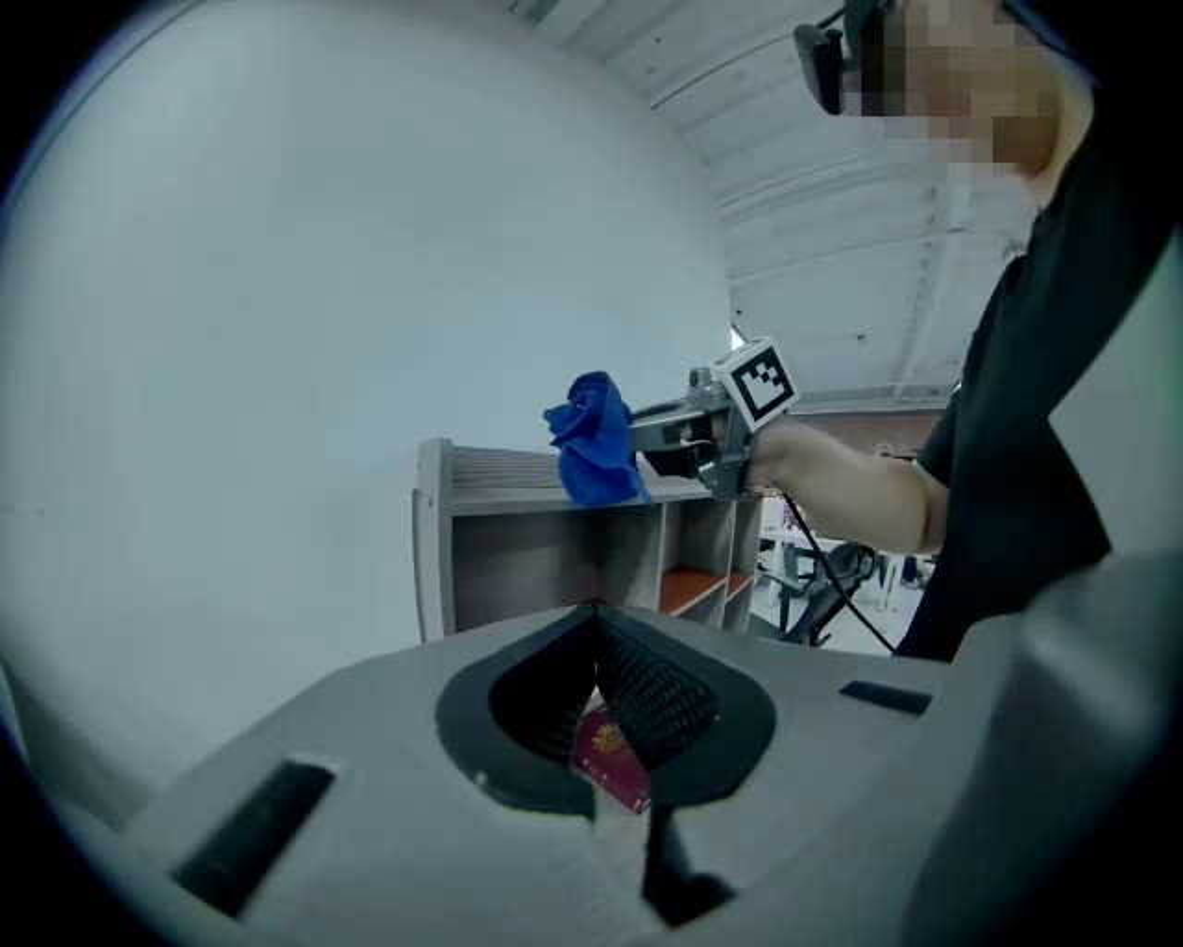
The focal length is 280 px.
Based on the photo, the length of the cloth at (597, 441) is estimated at 13.4 cm.
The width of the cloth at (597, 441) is 7.1 cm.
